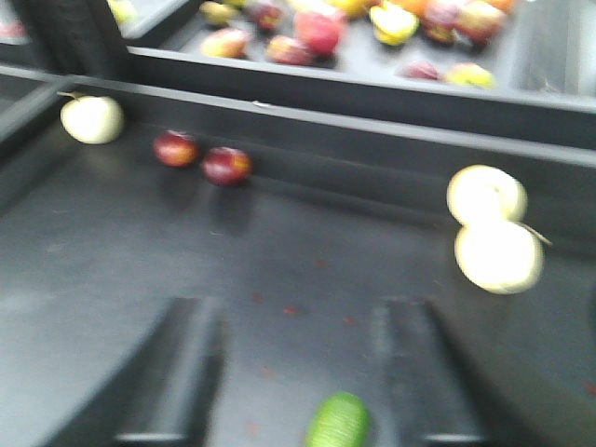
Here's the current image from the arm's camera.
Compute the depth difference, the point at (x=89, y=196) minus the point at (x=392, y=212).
10.1 cm more distance.
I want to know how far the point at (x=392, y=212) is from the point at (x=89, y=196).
Roughly 49.2 cm in a straight line.
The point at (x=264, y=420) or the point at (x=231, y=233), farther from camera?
The point at (x=231, y=233) sits farther back.
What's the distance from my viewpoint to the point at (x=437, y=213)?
Somewhere near 65.4 cm.
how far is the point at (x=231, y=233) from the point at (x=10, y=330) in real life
Around 30.7 cm, point to point.
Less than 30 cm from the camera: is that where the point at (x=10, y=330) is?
No
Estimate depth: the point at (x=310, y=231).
Looks like 65.6 cm.
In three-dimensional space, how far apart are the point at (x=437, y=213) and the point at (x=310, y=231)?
About 18.2 cm, straight-line.
